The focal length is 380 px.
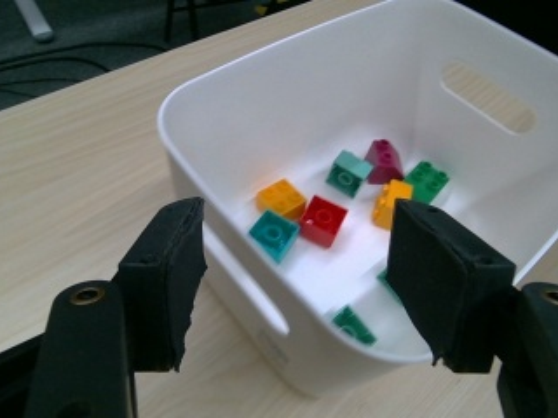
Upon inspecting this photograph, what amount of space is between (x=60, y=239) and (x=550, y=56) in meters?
0.391

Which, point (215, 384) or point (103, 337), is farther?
point (215, 384)

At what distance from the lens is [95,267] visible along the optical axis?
0.295 meters

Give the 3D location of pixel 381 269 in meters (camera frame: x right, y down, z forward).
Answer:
(0.085, 0.050, 0.320)

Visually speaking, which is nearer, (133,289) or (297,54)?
(133,289)

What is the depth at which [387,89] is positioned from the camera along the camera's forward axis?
35.6cm

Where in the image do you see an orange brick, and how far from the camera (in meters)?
(283, 199), 0.324 meters

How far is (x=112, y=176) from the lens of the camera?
1.132 ft

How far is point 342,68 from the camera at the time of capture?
11.97 inches

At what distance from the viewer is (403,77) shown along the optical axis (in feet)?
1.137

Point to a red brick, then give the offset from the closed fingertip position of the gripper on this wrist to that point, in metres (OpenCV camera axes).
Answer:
(323, 220), offset (0.032, 0.002, 0.207)

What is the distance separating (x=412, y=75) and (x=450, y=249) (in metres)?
0.307

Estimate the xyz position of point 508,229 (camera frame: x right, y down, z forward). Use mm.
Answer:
(189, 17, 318)

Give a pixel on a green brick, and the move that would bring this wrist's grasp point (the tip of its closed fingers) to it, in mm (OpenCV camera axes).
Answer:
(426, 180), offset (130, -34, 239)

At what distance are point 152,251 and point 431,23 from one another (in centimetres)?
31.9

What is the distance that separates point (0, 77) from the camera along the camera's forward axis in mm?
1289

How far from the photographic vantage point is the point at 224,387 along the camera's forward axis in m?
0.258

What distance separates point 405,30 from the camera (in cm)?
31.5

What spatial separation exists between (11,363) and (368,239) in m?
0.300

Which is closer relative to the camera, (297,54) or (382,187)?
(297,54)

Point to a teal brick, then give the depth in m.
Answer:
[274,235], 0.305 m
